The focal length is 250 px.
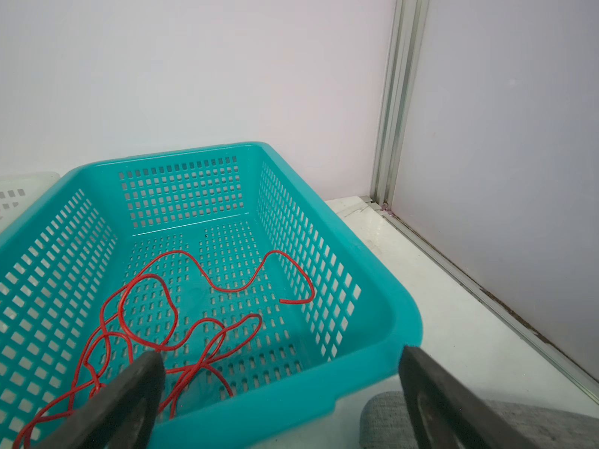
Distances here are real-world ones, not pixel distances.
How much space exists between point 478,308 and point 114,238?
0.438 metres

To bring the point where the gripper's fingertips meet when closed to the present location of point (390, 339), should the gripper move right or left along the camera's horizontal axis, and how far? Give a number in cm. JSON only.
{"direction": "right", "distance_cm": 5.1}

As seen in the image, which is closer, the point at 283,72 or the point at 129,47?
the point at 129,47

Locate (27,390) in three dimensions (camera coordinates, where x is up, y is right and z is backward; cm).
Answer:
(-10.5, -18.3, -15.8)

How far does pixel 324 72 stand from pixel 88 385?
430 mm

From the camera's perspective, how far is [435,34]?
352mm

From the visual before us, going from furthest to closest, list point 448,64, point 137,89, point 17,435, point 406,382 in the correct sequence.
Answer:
point 448,64 > point 137,89 > point 17,435 > point 406,382

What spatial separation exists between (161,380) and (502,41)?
0.409 metres

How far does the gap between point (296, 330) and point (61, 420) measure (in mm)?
185

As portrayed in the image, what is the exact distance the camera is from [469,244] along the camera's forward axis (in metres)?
0.370

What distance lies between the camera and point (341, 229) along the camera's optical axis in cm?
19.5

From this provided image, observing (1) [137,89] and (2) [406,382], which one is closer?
(2) [406,382]

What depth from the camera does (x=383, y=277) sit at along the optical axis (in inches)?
6.11

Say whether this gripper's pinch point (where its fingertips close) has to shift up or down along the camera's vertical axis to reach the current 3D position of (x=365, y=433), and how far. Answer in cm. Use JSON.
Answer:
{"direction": "down", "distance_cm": 7.3}

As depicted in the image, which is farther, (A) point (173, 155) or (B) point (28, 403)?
(A) point (173, 155)

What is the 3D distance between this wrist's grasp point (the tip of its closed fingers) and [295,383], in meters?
0.017

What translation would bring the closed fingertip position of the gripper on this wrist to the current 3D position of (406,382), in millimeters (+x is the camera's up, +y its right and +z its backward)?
(-6, 48, -2)

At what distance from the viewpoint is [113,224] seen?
0.330 m

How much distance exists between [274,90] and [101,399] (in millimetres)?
381

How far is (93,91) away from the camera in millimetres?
294

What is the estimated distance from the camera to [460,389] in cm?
7.5

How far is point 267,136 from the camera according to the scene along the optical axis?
1.303 feet

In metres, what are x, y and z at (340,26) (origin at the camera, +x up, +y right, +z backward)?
(0.265, 0.057, -0.357)

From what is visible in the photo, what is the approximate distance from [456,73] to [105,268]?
493mm

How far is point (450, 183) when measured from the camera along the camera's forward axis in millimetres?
379

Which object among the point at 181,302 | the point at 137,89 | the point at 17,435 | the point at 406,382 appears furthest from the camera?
the point at 137,89

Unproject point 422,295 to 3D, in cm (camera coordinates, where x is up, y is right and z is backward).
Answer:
(-7.1, 13.0, -28.5)
